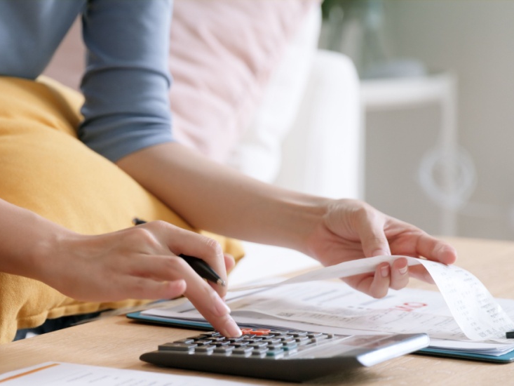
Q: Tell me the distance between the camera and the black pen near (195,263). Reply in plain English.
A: Estimated at 82.8 centimetres.
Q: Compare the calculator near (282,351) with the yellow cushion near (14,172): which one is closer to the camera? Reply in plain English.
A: Should be the calculator.
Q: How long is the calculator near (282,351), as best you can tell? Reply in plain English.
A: Maybe 17.6 centimetres.
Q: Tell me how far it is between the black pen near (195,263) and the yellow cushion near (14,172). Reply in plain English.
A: Straight line: 21.5 centimetres.
